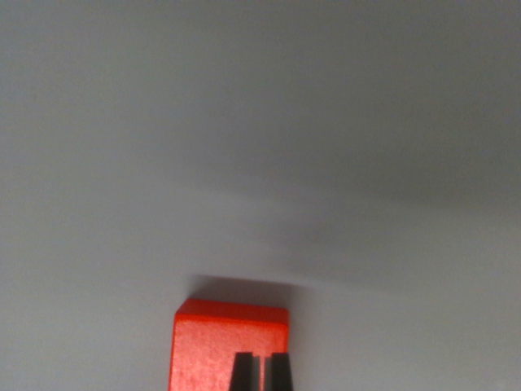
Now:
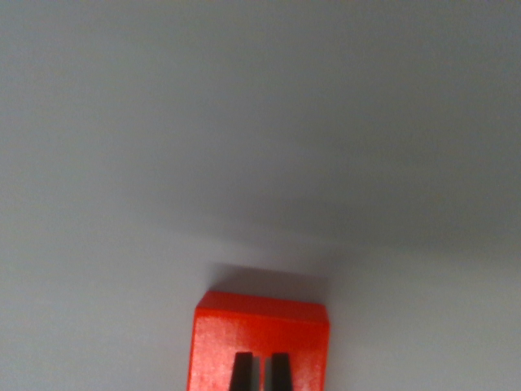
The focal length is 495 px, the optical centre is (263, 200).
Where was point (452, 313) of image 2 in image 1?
[396, 315]
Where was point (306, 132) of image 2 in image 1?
[270, 161]
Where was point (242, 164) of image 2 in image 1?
[215, 189]
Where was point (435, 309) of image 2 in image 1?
[382, 311]
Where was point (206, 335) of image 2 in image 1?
[184, 336]
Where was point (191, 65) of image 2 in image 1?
[171, 105]
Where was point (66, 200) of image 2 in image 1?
[63, 221]
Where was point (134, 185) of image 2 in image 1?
[123, 207]
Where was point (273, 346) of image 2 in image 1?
[241, 346]
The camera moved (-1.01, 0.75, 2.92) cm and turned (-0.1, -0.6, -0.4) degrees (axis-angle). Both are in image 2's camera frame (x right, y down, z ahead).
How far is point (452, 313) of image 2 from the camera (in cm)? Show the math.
In image 1: (396, 315)
Lens distortion: small
Without the rotation = (396, 315) rotated by (0.1, 0.6, 0.4) degrees = (401, 315)
Parallax in x = 401 - 452 = -51 px
Pixels from centre = 401 - 263 = 138 px
Depth = (focal length * move right - pixels from centre * move ahead) / parallax = (495 * (-1.01) - 138 * 2.92) / (-51) = (-499.95 - 402.96) / (-51) = -902.91 / (-51) = 17.7 cm
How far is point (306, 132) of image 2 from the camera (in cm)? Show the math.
In image 1: (270, 161)
Lens distortion: small
Without the rotation = (270, 161) rotated by (0.1, 0.6, 0.4) degrees = (275, 160)
Parallax in x = 275 - 306 = -31 px
Pixels from centre = 275 - 263 = 12 px
Depth = (focal length * move right - pixels from centre * move ahead) / parallax = (495 * (-1.01) - 12 * 2.92) / (-31) = (-499.95 - 35.04) / (-31) = -534.99 / (-31) = 17.3 cm
